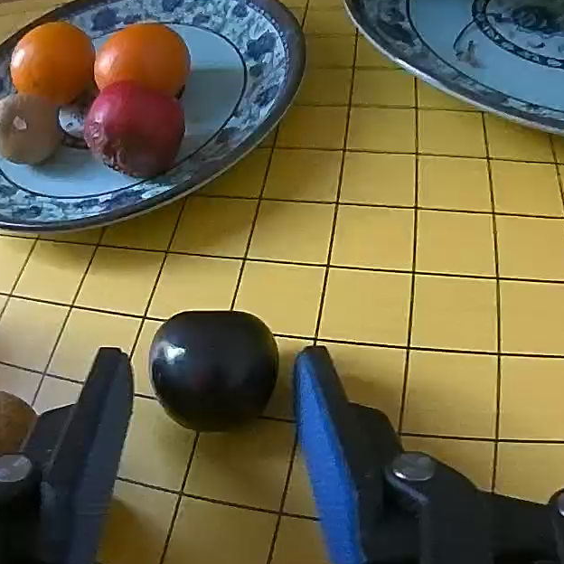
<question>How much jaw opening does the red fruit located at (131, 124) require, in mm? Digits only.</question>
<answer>30</answer>
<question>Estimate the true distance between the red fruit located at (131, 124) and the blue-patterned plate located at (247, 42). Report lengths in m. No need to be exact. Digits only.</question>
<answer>0.08</answer>
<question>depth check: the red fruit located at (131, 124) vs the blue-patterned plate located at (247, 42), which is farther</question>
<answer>blue-patterned plate</answer>
